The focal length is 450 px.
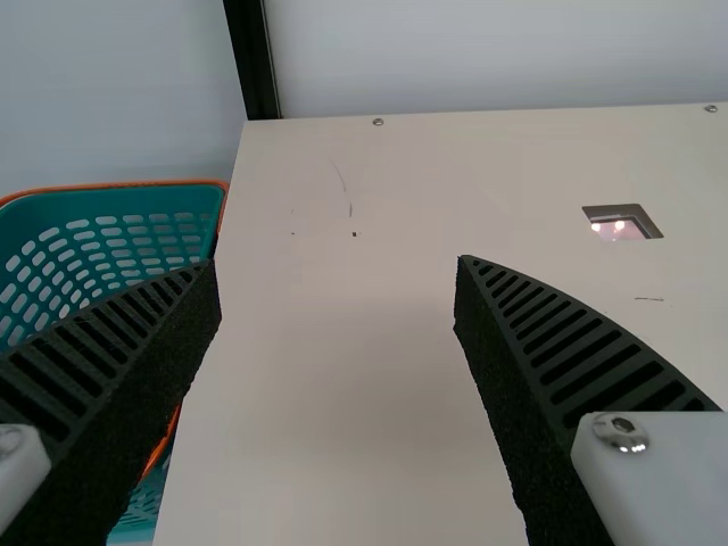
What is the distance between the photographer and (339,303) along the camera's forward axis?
0.365 m

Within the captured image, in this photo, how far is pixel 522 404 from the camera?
8.7 centimetres

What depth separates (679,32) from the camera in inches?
21.96

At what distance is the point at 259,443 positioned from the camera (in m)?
0.289

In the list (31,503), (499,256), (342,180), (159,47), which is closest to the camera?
(31,503)

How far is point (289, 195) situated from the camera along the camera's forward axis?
1.503ft

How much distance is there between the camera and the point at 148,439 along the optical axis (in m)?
0.096

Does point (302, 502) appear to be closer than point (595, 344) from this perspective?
No

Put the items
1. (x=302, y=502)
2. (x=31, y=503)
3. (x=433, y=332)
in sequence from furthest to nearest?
(x=433, y=332), (x=302, y=502), (x=31, y=503)

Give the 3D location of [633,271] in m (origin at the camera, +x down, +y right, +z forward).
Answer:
(0.005, 0.235, 0.385)

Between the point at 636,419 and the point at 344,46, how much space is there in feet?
1.850

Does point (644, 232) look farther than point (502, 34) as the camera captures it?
No

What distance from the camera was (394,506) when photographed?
0.263 m

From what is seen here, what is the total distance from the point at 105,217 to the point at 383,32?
16.83 inches

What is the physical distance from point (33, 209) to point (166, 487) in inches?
16.98

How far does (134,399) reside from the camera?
89 mm

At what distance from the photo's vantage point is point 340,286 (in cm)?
37.7

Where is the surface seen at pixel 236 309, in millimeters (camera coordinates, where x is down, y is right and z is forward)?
(36, -104, 361)

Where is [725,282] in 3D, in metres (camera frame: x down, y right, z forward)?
(0.014, 0.309, 0.376)

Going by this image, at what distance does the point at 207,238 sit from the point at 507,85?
437 mm

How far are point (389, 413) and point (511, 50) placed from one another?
486 mm

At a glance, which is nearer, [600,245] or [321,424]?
[321,424]

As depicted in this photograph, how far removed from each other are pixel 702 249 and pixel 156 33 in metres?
0.630
